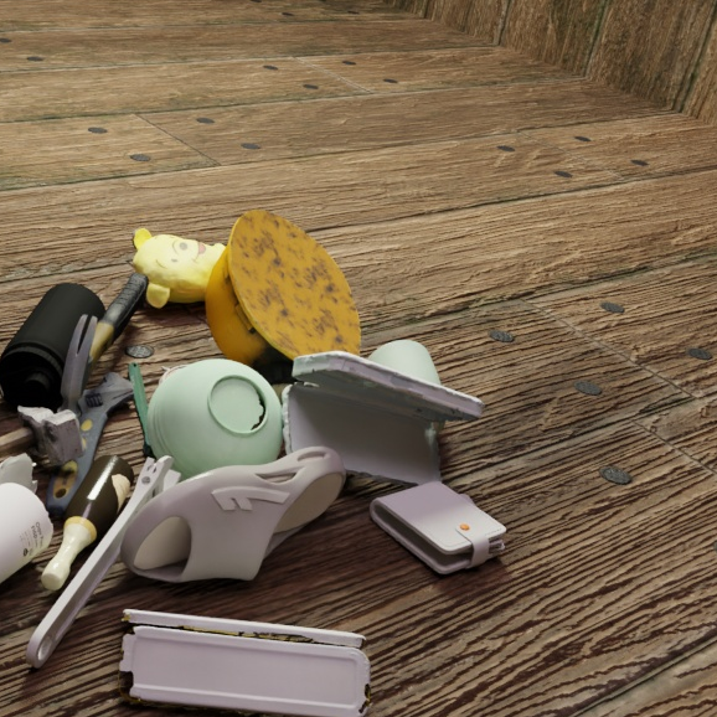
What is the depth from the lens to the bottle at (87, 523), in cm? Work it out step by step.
Edges: (124, 459), (43, 587)
Physical size across the line of sight ≈ 14.3 cm
Apparent size = √((124 − 43)² + (587 − 459)²) = 151 px
Focal length ≈ 1140 px
Depth = focal length × physical size / apparent size = 1140 × 14.3 / 151 = 108.0 cm
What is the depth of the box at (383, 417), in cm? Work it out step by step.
Edges: (292, 375), (482, 413)
Physical size across the line of sight ≈ 20.3 cm
Apparent size = √((482 − 292)² + (413 − 375)²) = 194 px
Depth = focal length × physical size / apparent size = 1140 × 20.3 / 194 = 119.3 cm
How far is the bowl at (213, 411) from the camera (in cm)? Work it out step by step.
Edges: (145, 418), (283, 418)
Physical size across the line of sight ≈ 14.3 cm
Apparent size = 283 − 145 = 138 px
Depth = focal length × physical size / apparent size = 1140 × 14.3 / 138 = 118.1 cm
